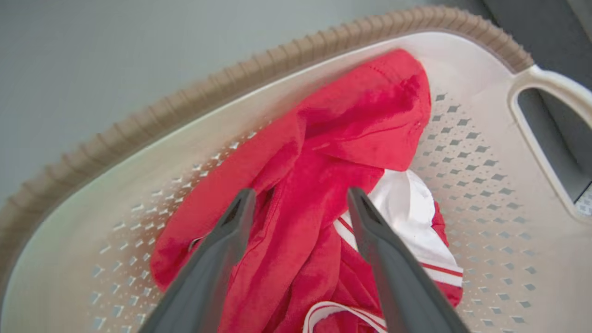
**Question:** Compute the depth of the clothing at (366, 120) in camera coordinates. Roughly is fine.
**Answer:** 14 cm.

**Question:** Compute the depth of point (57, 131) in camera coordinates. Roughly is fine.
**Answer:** 22 cm.

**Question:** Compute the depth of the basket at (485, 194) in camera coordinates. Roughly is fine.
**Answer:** 17 cm.

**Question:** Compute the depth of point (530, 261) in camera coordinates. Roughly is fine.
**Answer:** 15 cm.

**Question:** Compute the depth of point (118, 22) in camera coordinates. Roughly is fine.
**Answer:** 24 cm.

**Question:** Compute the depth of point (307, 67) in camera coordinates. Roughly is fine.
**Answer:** 12 cm.

